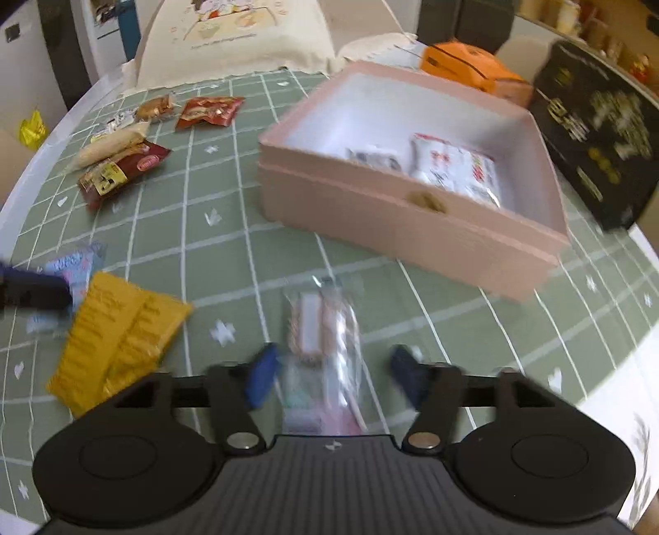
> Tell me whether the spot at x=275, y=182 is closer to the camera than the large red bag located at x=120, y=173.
yes
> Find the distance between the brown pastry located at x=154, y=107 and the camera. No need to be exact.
approximately 31 cm
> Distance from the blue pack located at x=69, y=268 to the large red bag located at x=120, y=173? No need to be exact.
approximately 11 cm
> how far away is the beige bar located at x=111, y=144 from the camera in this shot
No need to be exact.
approximately 26 cm
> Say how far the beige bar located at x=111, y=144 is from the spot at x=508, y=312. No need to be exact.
approximately 43 cm
